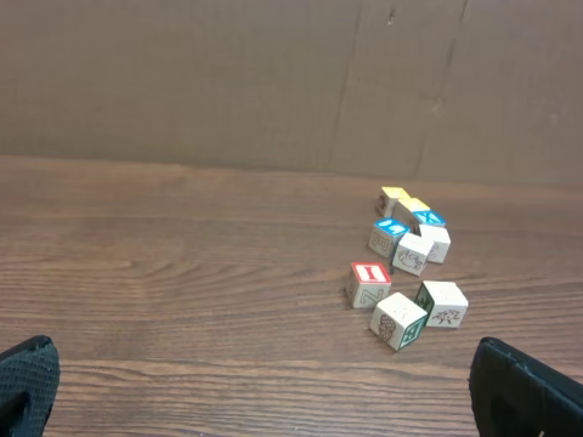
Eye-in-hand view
If each object's y is its pixel distance from the top edge of the image, which is farther from zero, the pale block at pixel (415,247) or the small cube at pixel (398,317)? the small cube
With image rows numbered from the top starting at zero, is the row number of the small cube at pixel (398,317) larger than that of the pale block at pixel (415,247)? yes
With x increasing rightward, is the step dx from the small cube at pixel (398,317) to the image centre positive? no
If this picture were projected onto a translucent screen, which side would the pale block at pixel (415,247) be on for someone watching from behind it: left or right? left
